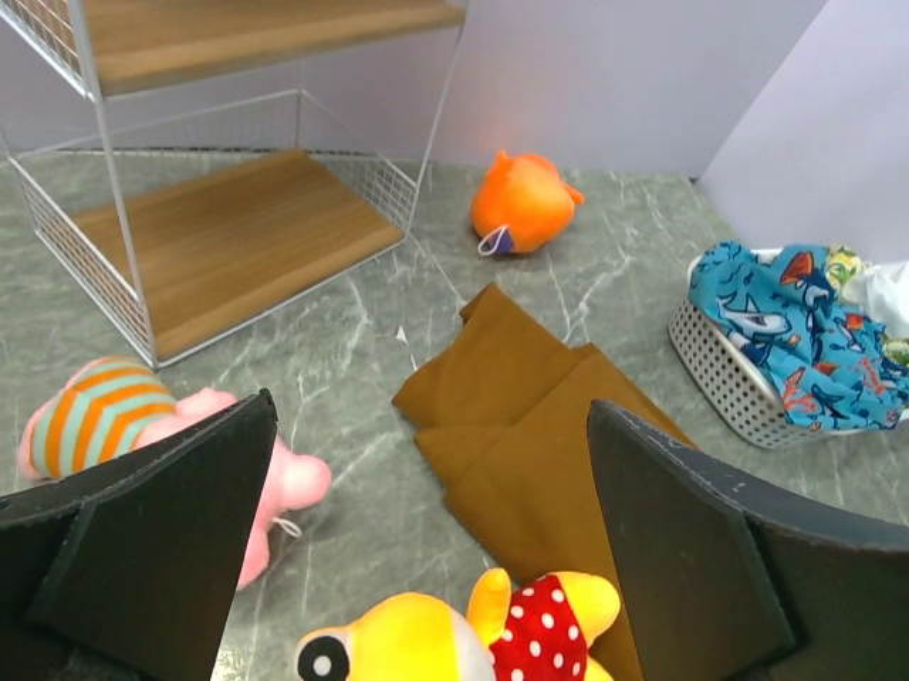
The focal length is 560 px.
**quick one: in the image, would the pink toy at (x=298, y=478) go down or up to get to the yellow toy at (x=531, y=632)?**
Down

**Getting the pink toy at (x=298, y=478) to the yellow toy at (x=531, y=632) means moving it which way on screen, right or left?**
Right

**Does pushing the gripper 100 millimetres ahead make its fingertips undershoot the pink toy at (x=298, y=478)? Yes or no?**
No

